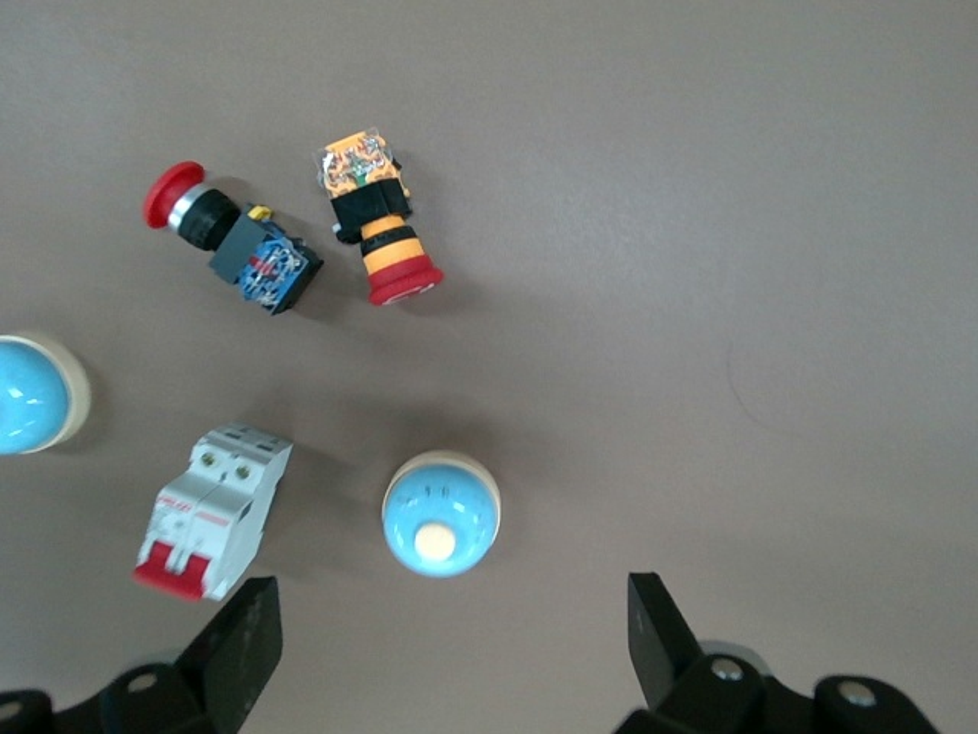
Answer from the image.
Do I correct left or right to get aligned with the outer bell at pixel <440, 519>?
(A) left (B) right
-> (A) left
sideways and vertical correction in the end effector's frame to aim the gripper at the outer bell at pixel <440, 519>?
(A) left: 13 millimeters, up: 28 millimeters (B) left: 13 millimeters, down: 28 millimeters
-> (B) left: 13 millimeters, down: 28 millimeters
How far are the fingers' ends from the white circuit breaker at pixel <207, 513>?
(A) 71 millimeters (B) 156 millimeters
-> (B) 156 millimeters
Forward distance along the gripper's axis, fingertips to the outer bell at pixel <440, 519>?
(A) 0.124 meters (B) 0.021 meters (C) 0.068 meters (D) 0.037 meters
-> (A) 0.124 meters
